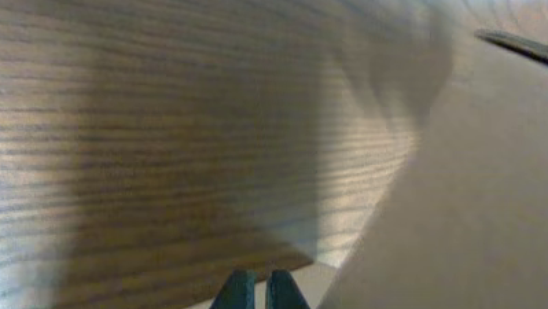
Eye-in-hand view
- Is the spot at (41, 35) in excess of 100mm from the lens?
- Yes.
- Is the spot at (429, 138) in excess of 40mm from the lens?
- Yes.
- Is the spot at (323, 132) in excess of 200mm from the lens?
- Yes.
- Is the spot at (26, 268) in excess of 100mm from the lens?
- Yes.
- Is the spot at (458, 225) in excess of 40mm from the lens?
- Yes.
- Is the spot at (328, 51) in excess of 700mm from the lens?
- No.
